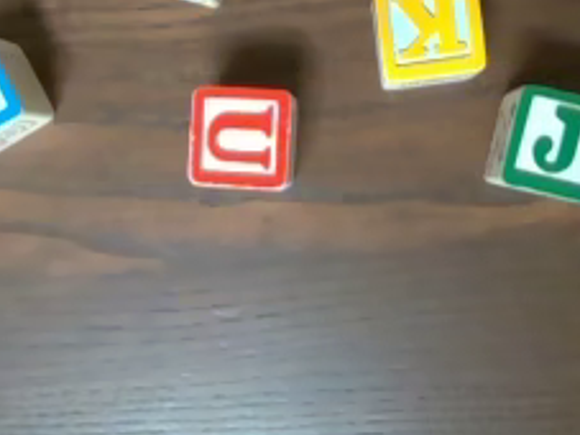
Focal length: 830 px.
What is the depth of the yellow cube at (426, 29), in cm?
24.0
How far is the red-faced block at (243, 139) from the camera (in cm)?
25.3
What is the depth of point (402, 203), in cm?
27.7
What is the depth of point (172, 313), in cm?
28.7
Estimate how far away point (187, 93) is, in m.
0.284
